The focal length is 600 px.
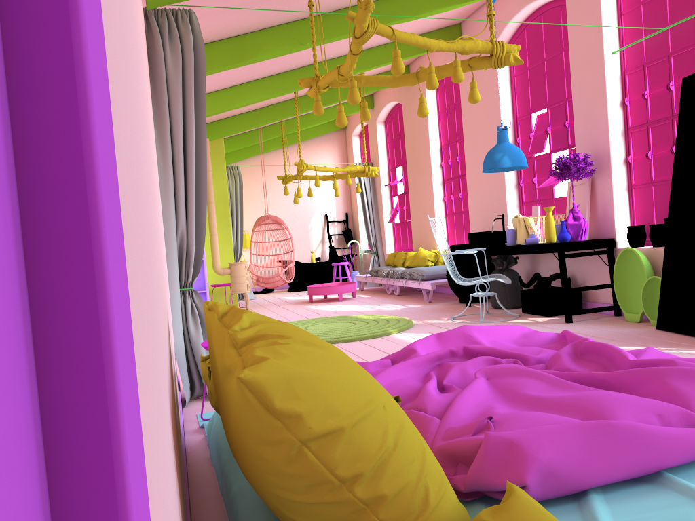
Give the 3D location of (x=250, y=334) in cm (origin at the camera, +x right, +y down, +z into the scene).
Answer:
(-26, 18, 160)

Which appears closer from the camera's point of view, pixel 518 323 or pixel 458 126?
pixel 518 323

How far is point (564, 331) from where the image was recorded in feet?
10.1

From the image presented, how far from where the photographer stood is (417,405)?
7.01 feet

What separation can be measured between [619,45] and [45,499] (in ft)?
23.5

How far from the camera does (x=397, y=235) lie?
1284 centimetres

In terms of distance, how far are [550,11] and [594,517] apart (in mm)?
7116

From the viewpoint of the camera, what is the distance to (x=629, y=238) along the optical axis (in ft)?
20.0

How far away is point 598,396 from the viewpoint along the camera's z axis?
198 centimetres

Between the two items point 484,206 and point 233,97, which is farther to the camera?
point 484,206

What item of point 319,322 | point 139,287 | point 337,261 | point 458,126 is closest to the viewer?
point 139,287

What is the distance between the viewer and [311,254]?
14.8 meters

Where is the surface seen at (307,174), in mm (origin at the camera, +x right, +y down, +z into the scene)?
(-973, -2290, 14745)

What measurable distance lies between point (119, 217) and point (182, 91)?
4.40 meters

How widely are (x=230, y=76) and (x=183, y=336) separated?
437 centimetres

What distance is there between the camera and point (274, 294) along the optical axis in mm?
13327

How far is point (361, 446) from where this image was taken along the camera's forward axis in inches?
51.0

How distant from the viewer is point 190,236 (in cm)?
426

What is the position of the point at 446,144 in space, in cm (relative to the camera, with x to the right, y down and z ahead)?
(169, -210, 1024)

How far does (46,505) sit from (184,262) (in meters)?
4.23

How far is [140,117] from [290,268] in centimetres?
1004

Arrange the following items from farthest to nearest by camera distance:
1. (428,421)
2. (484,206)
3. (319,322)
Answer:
(484,206) > (319,322) > (428,421)

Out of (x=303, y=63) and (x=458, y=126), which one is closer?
(x=303, y=63)
